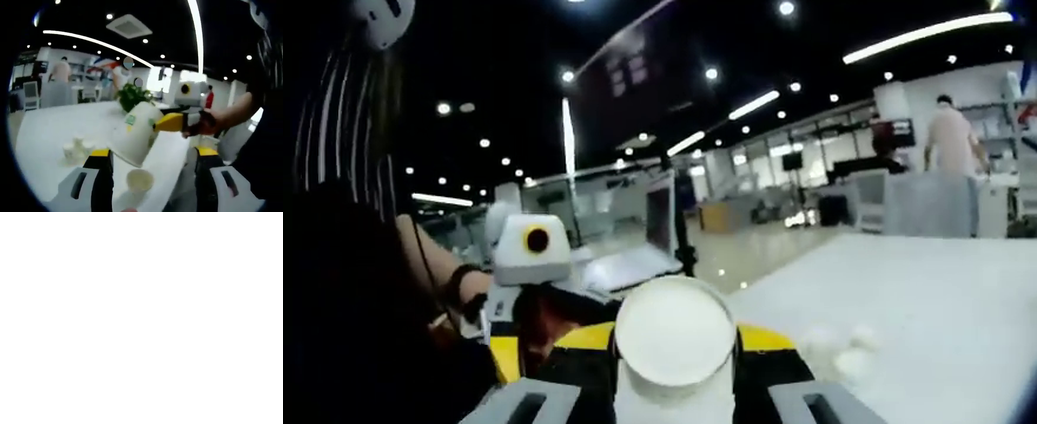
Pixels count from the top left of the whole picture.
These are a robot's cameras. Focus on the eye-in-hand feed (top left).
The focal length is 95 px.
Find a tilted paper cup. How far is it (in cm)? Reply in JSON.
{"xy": [134, 138], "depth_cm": 11.0}
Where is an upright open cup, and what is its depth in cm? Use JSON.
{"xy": [139, 180], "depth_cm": 19.4}
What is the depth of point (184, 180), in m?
0.271
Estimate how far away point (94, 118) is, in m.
0.663
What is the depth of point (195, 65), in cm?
413.8
